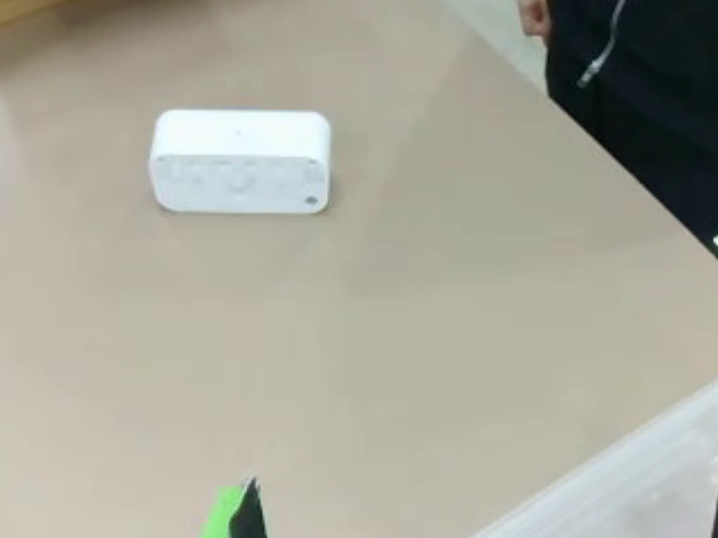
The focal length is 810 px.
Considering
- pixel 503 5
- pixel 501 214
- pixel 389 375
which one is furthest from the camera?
pixel 503 5

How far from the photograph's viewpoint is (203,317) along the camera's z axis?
585 millimetres

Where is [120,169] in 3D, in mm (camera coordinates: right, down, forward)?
(-203, -84, 668)

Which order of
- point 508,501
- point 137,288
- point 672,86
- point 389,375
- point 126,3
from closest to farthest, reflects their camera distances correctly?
point 508,501 → point 389,375 → point 137,288 → point 672,86 → point 126,3

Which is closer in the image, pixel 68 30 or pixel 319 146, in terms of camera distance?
pixel 319 146

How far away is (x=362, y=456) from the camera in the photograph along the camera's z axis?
1.721ft

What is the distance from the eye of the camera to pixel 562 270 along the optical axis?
2.042ft

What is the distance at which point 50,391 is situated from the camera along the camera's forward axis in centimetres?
54.2

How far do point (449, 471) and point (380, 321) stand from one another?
0.410ft

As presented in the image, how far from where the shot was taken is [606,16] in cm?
77.9

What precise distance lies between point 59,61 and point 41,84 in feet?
0.113

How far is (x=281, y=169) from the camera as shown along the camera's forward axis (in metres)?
0.598

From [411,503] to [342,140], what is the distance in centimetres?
32.8

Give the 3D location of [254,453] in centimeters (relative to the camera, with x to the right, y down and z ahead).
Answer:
(-7.0, 12.1, 52.3)

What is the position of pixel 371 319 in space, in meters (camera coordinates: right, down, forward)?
(0.009, 0.036, 0.588)

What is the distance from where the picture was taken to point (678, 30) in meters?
0.706

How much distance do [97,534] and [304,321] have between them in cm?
20.9

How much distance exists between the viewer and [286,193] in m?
0.619

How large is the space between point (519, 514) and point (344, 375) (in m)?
0.193

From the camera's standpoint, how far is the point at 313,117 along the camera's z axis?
2.003 ft

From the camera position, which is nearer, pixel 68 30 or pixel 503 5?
pixel 68 30

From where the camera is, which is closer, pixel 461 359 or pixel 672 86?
pixel 461 359

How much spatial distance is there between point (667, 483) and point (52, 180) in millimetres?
539
